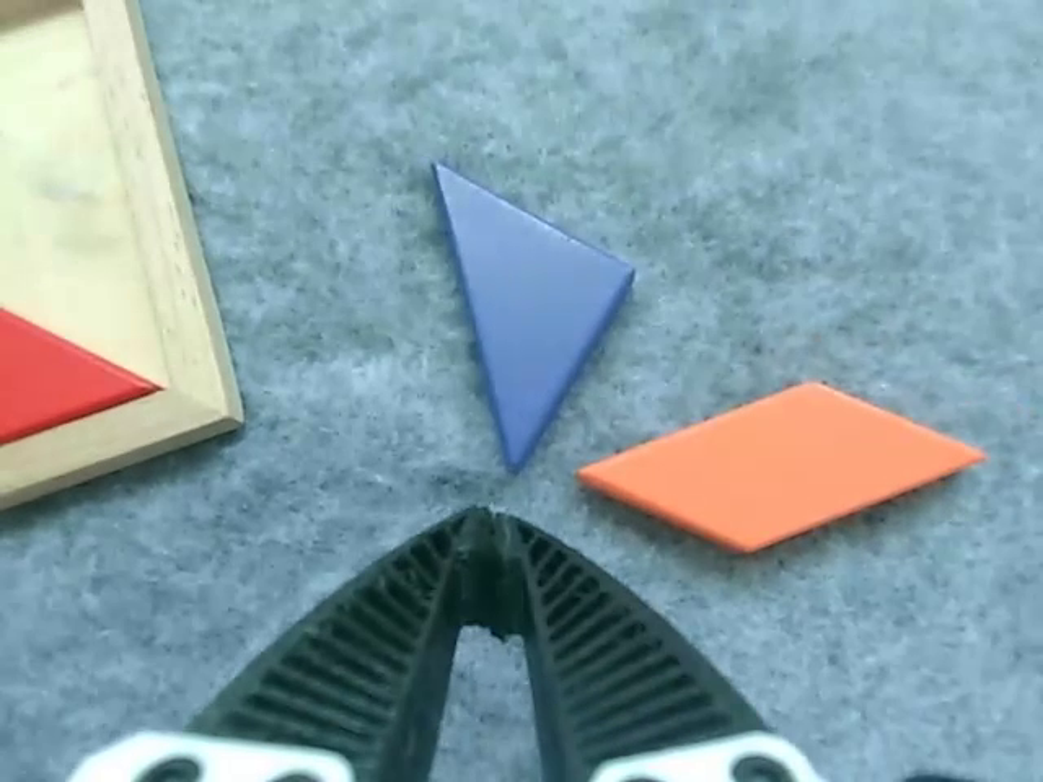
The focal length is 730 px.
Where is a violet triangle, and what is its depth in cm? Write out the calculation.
Location: (530, 300)
Endpoints: (471, 319), (632, 279)
Size in pixels = √((632 − 471)² + (319 − 279)²) = 166 px
Actual size ≈ 3.4 cm
Distance from the camera = focal length × actual size / size in pixels = 730 × 3.4 / 166 = 15.0 cm
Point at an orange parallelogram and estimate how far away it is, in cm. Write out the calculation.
Location: (781, 461)
Endpoints: (757, 401), (806, 532)
Size in pixels = √((806 − 757)² + (532 − 401)²) = 140 px
Actual size ≈ 2.7 cm
Distance from the camera = focal length × actual size / size in pixels = 730 × 2.7 / 140 = 14.1 cm
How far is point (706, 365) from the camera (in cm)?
15.5
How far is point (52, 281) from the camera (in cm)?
15.6
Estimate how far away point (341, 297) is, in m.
0.158
